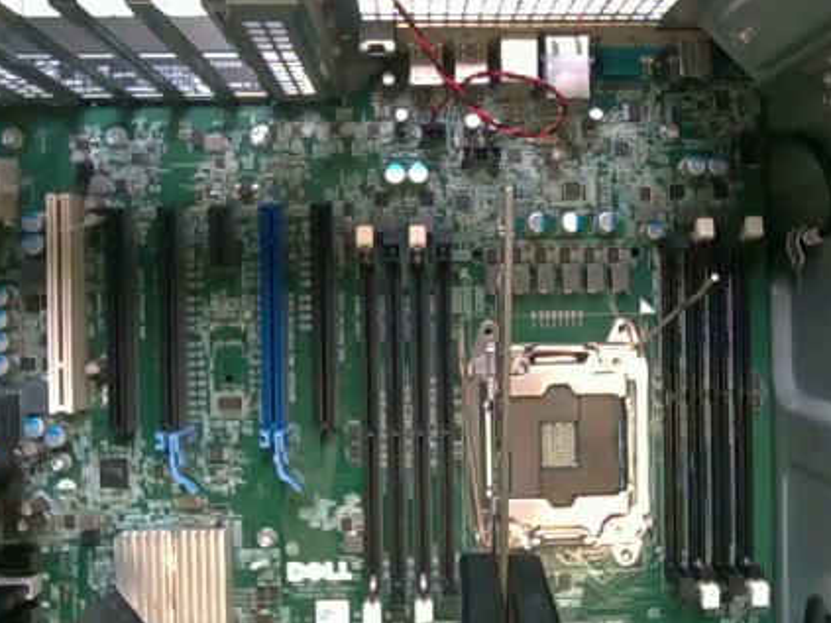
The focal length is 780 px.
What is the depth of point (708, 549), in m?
0.327
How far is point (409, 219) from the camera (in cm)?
32.5
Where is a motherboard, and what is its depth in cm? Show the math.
Location: (256, 303)
Edges: (24, 429), (767, 357)
Size in pixels = √((767 - 24)² + (429 - 357)²) = 746 px
Actual size ≈ 31.0 cm
Depth = focal length · actual size / size in pixels = 780 · 31.0 / 746 = 32.4 cm
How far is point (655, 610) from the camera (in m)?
0.327
